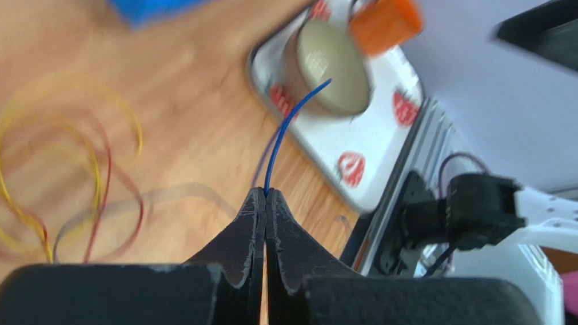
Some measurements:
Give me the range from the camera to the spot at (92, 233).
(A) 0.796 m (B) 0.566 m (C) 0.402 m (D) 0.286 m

D

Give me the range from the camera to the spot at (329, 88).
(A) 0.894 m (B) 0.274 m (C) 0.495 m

C

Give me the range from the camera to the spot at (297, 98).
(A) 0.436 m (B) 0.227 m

A

